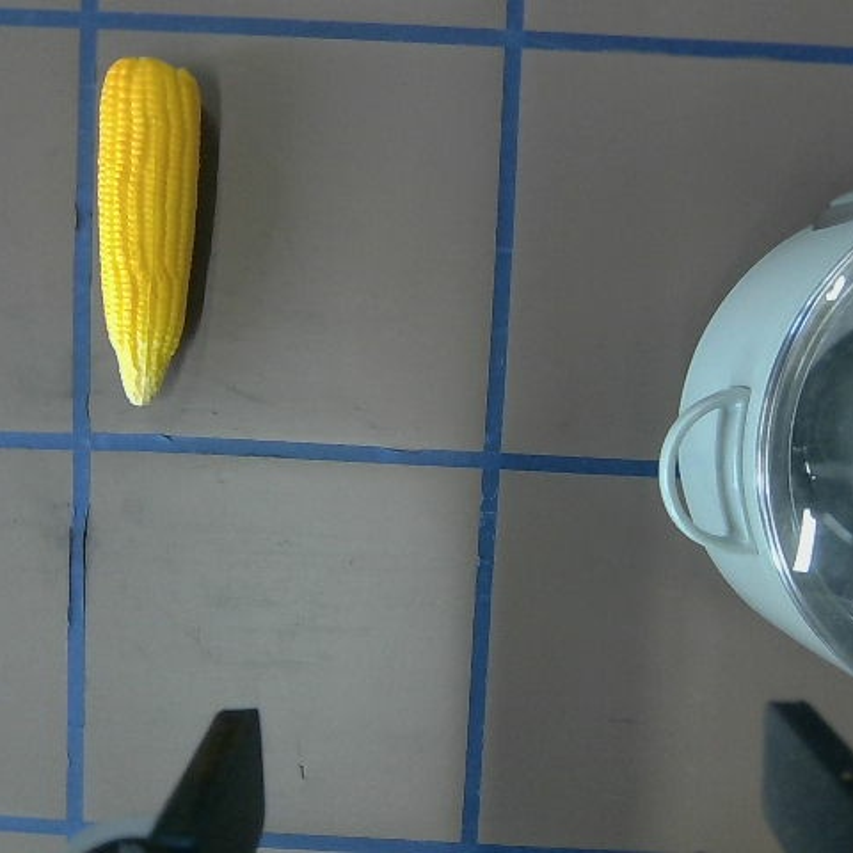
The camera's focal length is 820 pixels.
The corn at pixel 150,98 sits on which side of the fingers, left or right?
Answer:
left
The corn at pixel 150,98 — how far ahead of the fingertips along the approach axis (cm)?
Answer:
28.9 cm
